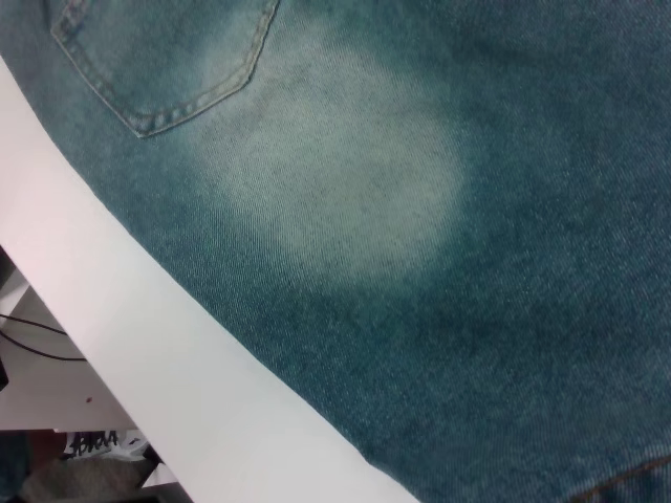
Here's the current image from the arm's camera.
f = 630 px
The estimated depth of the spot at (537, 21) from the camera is 25.5cm.
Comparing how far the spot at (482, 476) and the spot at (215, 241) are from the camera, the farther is the spot at (215, 241).
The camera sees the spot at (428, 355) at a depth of 25.4cm.
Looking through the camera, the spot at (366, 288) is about 27.0cm away.
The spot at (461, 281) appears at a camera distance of 25.0cm.
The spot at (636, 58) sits 24.0cm from the camera.
